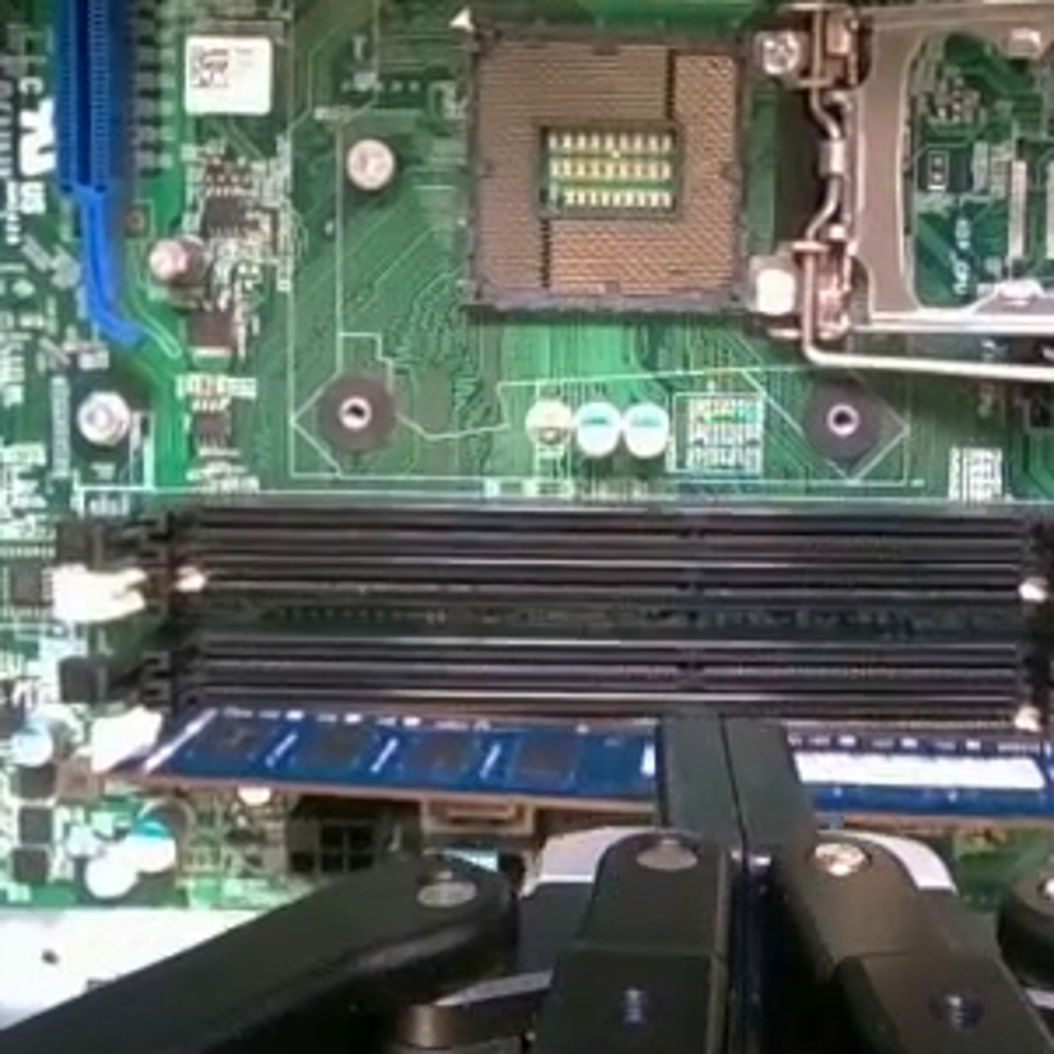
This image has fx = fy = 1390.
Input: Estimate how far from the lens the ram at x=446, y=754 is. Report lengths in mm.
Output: Roughly 199 millimeters
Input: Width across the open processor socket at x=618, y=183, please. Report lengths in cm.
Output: Roughly 4.0 centimeters
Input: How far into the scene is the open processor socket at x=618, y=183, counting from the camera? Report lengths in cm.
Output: Roughly 21.0 centimeters
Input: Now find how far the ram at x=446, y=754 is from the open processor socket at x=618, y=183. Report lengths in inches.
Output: Roughly 3.5 inches
